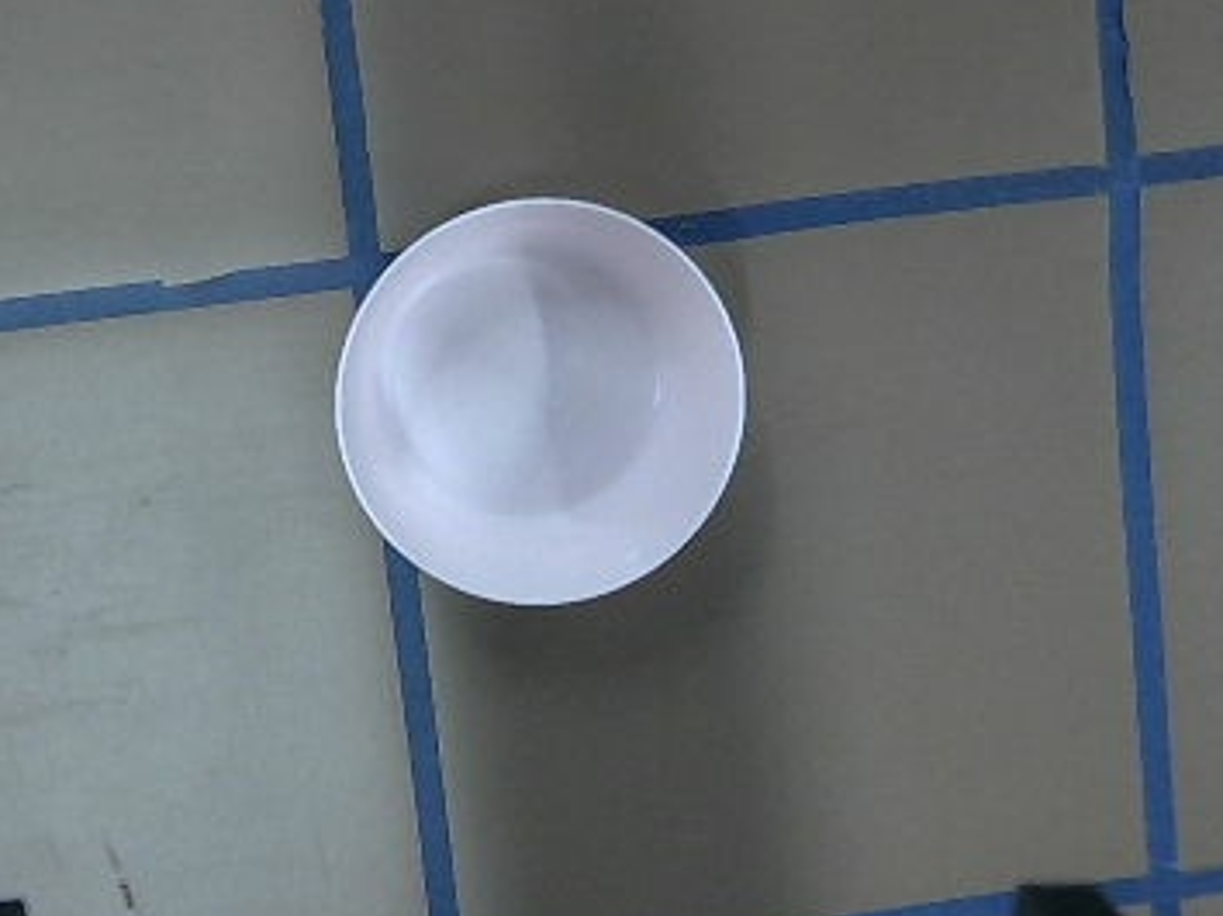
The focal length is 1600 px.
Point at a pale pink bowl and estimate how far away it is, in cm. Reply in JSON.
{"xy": [540, 399], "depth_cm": 50.5}
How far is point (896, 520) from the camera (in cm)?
51.5
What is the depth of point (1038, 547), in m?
0.517
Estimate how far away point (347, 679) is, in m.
0.517
